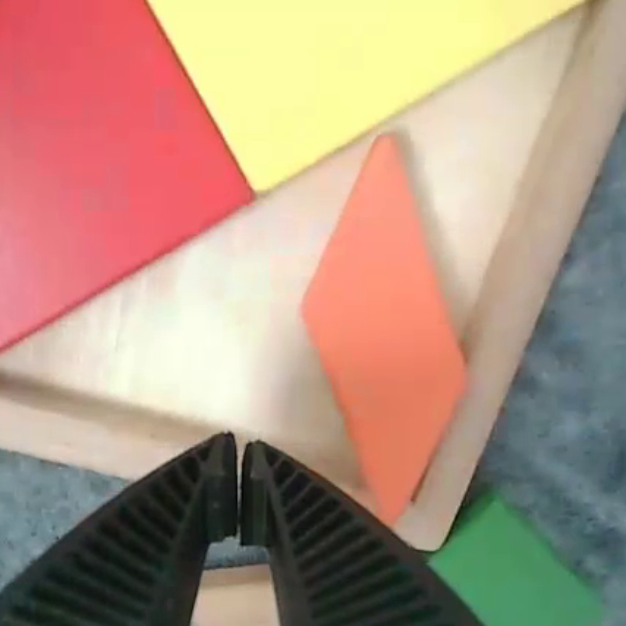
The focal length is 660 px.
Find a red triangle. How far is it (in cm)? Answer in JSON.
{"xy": [81, 163], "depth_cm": 11.8}
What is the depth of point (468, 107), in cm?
12.1
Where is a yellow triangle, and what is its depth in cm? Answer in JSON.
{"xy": [358, 60], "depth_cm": 11.2}
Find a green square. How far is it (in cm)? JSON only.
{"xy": [515, 576], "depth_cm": 14.0}
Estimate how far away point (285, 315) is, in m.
0.13
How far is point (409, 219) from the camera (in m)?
0.12
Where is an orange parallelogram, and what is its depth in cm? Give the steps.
Pixel: (387, 330)
Edge pixels: (318, 350), (449, 312)
Span in the image = sqrt((449 - 318)^2 + (350 - 312)^2) = 136 px
Real span ≈ 2.6 cm
Distance = focal length * real span / span in the image = 660 * 2.6 / 136 = 12.6 cm
